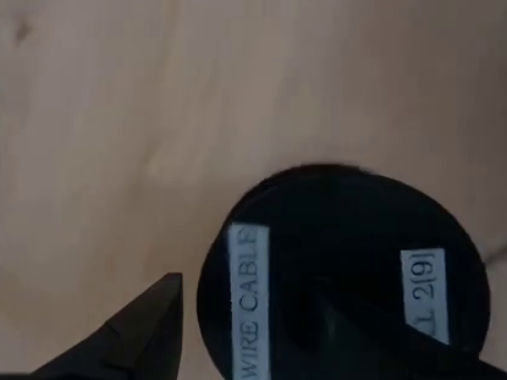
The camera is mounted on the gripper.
the round black puck at <339, 292> depth (from camera):
0.09 m
sideways alignment to the round black puck at <339, 292>:
right by 0.02 m
